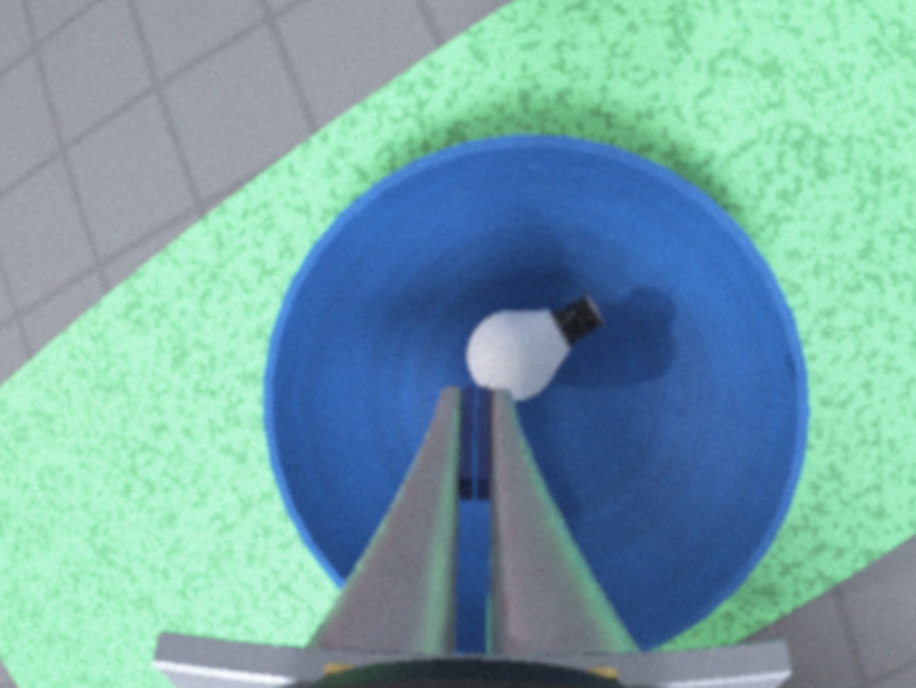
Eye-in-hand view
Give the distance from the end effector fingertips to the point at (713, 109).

12.0 cm

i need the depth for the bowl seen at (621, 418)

21.2 cm

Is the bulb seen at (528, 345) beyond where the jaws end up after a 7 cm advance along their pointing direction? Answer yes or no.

No

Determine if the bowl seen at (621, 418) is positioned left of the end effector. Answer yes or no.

No

